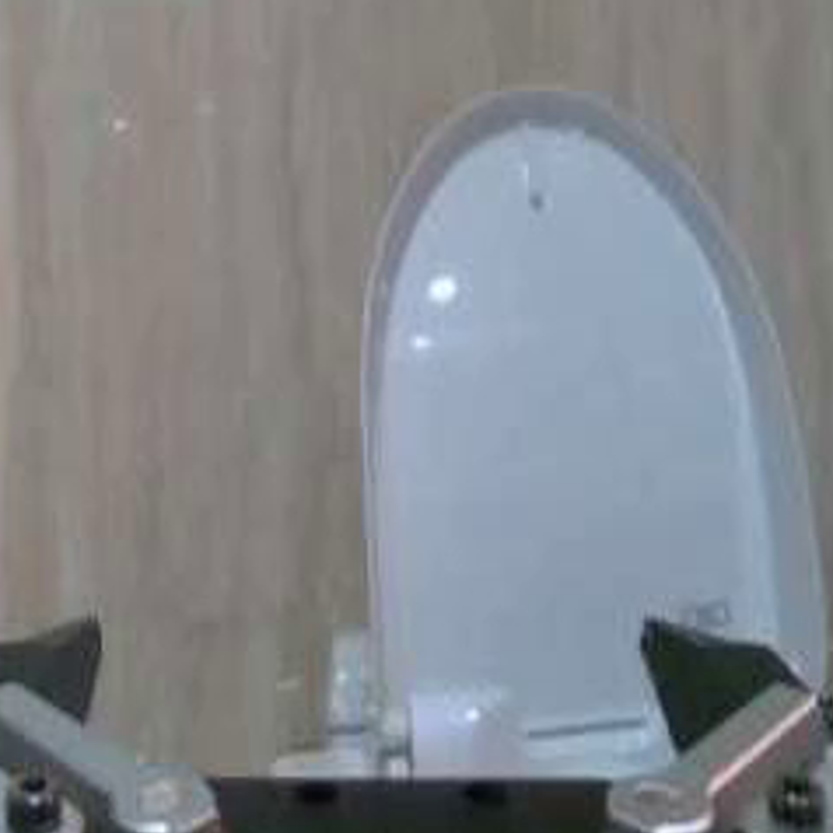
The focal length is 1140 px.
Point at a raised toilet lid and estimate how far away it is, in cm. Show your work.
Location: (586, 400)
Edges: (362, 448), (791, 421)
Size in pixels = sqrt((791 - 362)^2 + (448 - 421)^2) = 430 px
Actual size: about 38.6 cm
Distance from the camera = focal length * actual size / size in pixels = 1140 * 38.6 / 430 = 102.3 cm
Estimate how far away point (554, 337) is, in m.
1.063
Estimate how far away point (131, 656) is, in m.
1.244
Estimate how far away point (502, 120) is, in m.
1.113
